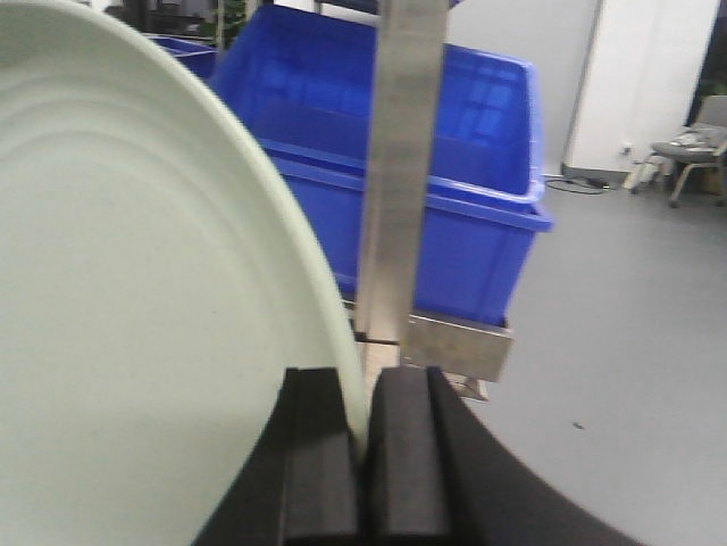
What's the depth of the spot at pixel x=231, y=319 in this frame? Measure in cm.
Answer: ~14.4 cm
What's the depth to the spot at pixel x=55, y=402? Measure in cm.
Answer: ~16.5 cm
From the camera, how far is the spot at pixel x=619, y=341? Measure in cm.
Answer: ~213.0 cm
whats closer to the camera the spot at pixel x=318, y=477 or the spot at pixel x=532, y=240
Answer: the spot at pixel x=318, y=477
